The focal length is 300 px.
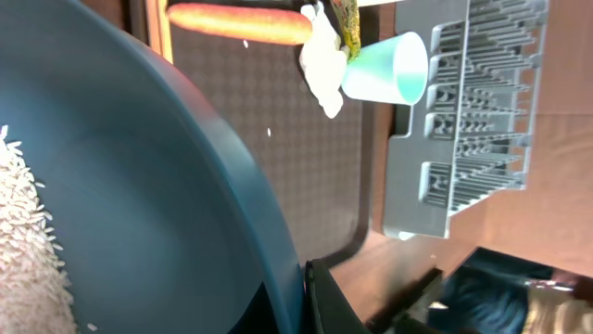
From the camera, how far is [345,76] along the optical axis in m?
0.360

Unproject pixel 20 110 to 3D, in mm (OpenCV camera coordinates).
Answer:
(-114, -23, 122)

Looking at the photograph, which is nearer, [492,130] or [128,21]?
[128,21]

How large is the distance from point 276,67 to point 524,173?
29.60 inches

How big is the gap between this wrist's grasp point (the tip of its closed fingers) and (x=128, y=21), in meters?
0.219

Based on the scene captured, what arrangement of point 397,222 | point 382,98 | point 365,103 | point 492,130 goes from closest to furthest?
point 382,98 → point 365,103 → point 397,222 → point 492,130

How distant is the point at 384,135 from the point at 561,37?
24.11 inches

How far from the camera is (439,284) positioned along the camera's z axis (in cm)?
64.9

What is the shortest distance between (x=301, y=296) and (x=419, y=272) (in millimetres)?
629

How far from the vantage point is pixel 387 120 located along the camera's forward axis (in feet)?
1.528

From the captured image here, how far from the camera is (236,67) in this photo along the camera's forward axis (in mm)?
278

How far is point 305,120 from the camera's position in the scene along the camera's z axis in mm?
345

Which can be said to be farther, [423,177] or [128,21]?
[423,177]

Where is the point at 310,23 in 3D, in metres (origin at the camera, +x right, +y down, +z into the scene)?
(0.012, -0.144, 0.301)

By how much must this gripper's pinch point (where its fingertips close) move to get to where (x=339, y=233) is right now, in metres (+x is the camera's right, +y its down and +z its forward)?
(0.057, 0.057, 0.321)

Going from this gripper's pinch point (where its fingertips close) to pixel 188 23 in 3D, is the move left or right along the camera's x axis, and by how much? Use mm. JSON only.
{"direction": "left", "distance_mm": 86}

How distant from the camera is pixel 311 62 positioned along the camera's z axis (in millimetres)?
314

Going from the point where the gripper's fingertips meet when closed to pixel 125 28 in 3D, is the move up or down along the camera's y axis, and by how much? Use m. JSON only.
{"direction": "up", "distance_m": 0.133}

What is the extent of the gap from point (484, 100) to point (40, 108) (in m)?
0.765

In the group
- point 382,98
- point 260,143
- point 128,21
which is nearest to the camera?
point 128,21

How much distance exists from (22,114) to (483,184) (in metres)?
0.790

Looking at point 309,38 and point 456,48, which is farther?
point 456,48

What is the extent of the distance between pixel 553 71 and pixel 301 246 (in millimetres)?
800

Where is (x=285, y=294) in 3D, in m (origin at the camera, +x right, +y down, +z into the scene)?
(-0.003, 0.028, 0.065)

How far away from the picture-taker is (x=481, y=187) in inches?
26.66

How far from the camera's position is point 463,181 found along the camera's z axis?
2.181 ft

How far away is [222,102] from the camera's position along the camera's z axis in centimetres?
27.3
